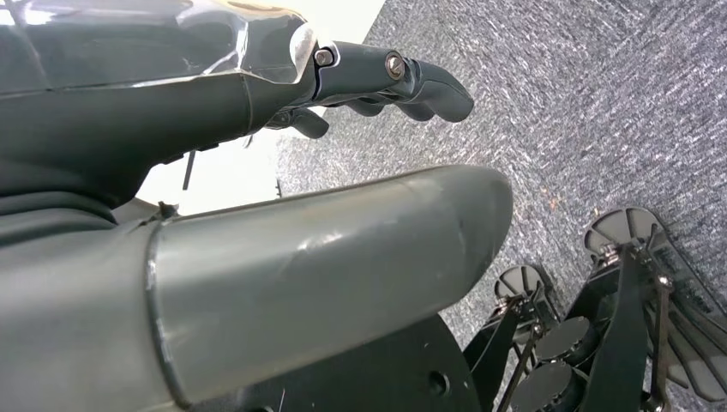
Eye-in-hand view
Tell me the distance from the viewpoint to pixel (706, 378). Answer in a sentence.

Along the camera's viewing axis, pixel (706, 378) is 16.1 inches out.

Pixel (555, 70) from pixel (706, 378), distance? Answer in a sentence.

The distance separating pixel (555, 70) and pixel (706, 378) is roughly 19.0 inches.

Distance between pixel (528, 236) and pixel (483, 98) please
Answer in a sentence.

The distance from pixel (528, 236) to pixel (483, 98) is 11.9 inches.

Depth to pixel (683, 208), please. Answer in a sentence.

The camera sees pixel (683, 208) at a depth of 18.6 inches.

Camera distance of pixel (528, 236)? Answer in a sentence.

The z-distance from the camera to pixel (528, 236) is 26.3 inches.

